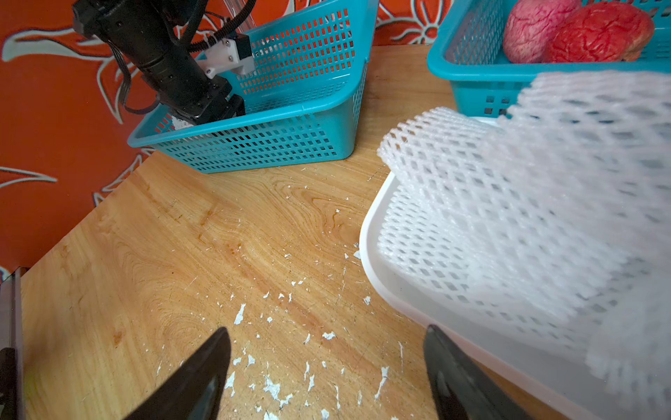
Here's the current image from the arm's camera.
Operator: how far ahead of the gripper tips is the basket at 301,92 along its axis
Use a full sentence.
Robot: Only counting the approach direction, the basket at 301,92 is forward of the fingertip plane by 17.4 inches.
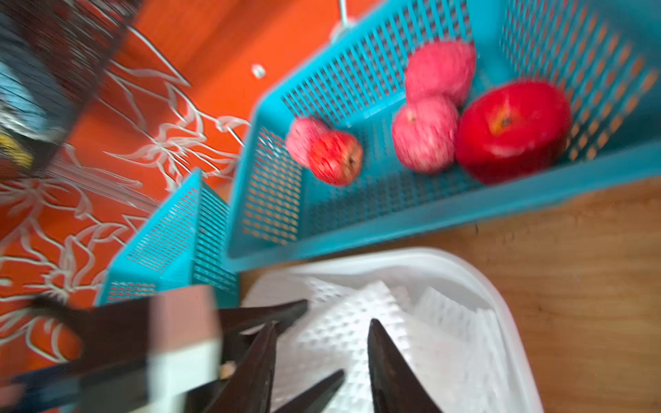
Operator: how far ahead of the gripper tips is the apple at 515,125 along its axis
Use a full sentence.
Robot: Only counting the approach direction, the apple at 515,125 is forward of the fingertip plane by 4.2 inches.
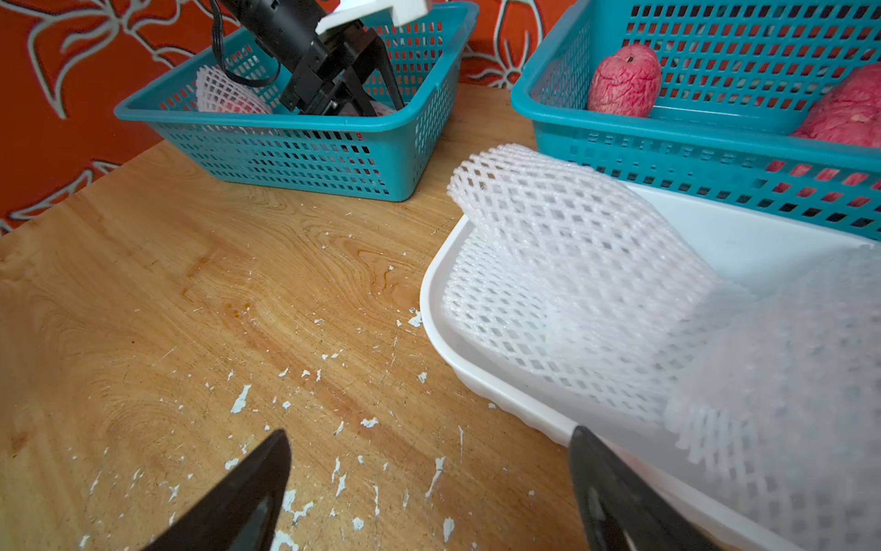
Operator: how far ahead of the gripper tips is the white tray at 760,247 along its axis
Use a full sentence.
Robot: Only counting the approach direction, the white tray at 760,247 is forward of the fingertip plane by 4.4 inches.
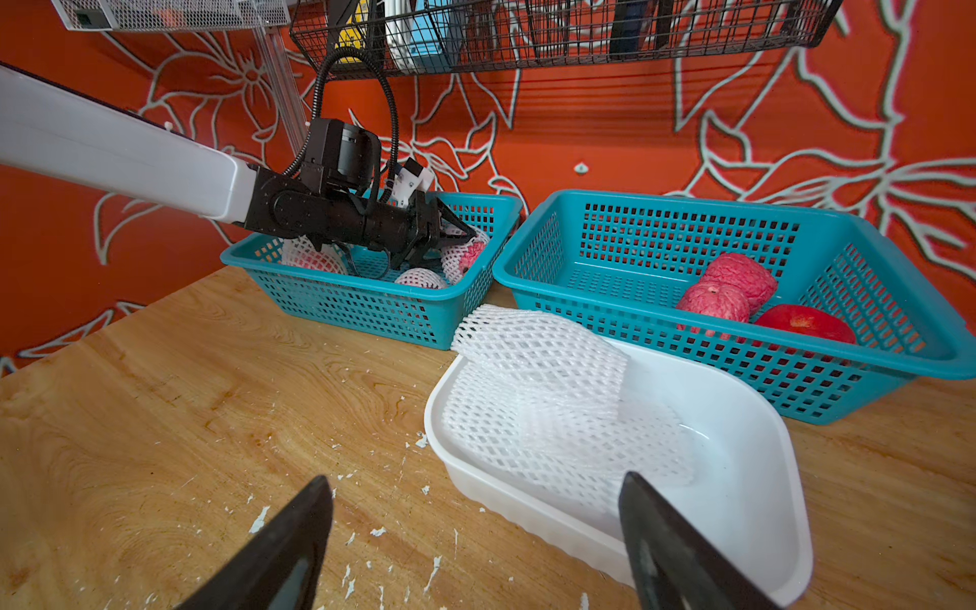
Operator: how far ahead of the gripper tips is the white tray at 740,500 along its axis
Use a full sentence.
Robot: Only counting the approach direction, the white tray at 740,500 is forward of the fingertip plane by 4.0 inches.
